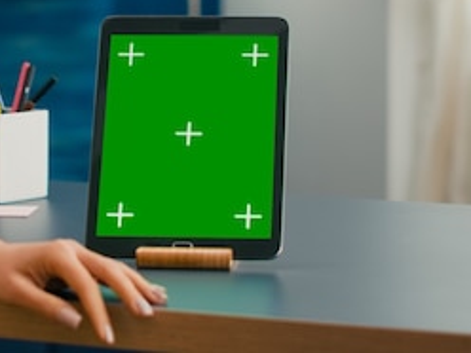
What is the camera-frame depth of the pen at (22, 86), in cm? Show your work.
Edges: (29, 61), (15, 112)
True size parallel to the image plane ≈ 6.7 cm
Size in pixels = √((29 − 15)² + (112 − 61)²) = 53 px
Focal length ≈ 1970 px
Distance = focal length × true size / size in pixels = 1970 × 6.7 / 53 = 249.0 cm
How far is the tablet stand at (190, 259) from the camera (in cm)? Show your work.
Edges: (134, 256), (234, 259)
True size parallel to the image plane ≈ 9.9 cm
Size in pixels = √((234 − 134)² + (259 − 256)²) = 100 px
Distance = focal length × true size / size in pixels = 1970 × 9.9 / 100 = 195.0 cm
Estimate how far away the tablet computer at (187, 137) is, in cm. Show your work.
Edges: (187, 16), (187, 245)
True size parallel to the image plane ≈ 23.9 cm
Size in pixels = 245 − 16 = 229 px
Distance = focal length × true size / size in pixels = 1970 × 23.9 / 229 = 205.6 cm
